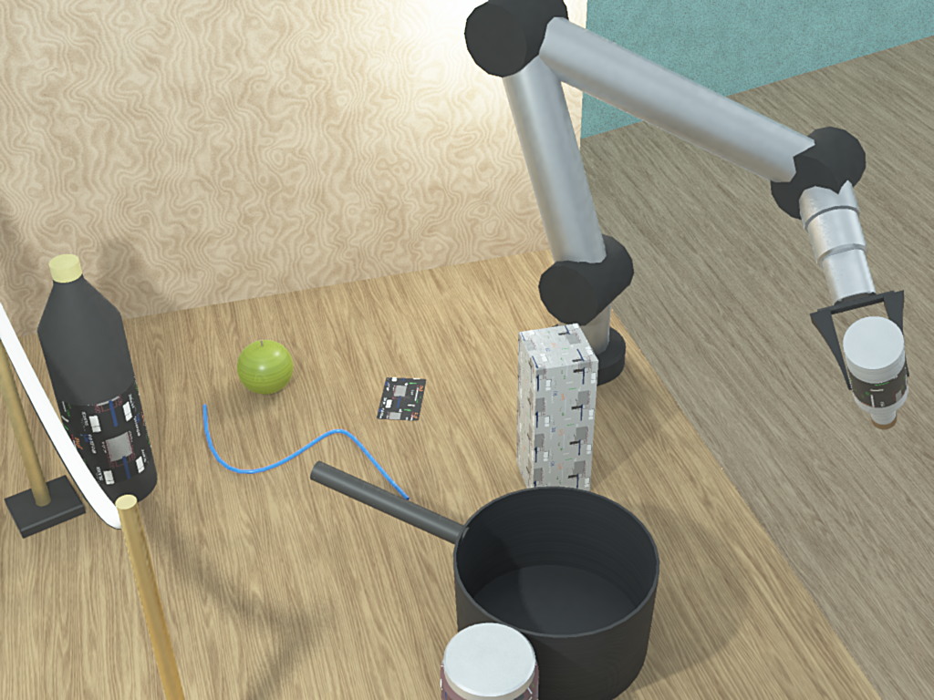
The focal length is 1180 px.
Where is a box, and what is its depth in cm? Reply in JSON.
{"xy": [555, 406], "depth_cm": 129.7}
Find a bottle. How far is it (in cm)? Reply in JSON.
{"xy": [876, 368], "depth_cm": 122.5}
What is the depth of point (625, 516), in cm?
120.2
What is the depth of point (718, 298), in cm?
332.2
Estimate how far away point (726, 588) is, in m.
1.265
